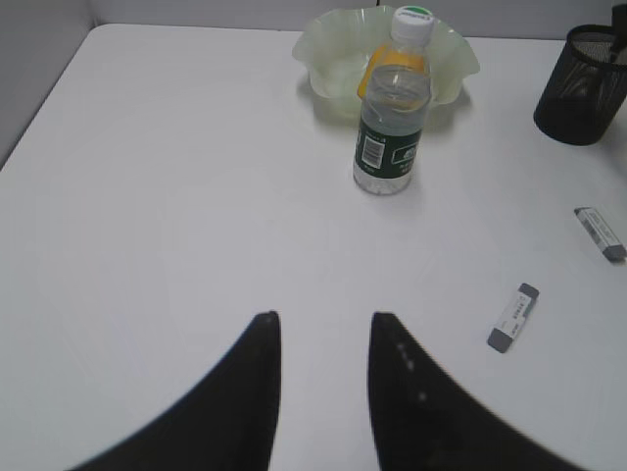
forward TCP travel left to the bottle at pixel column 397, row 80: 0.310 m.
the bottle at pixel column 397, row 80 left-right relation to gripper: Right.
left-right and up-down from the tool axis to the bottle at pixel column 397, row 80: 0.064 m to the right, then 0.039 m up.
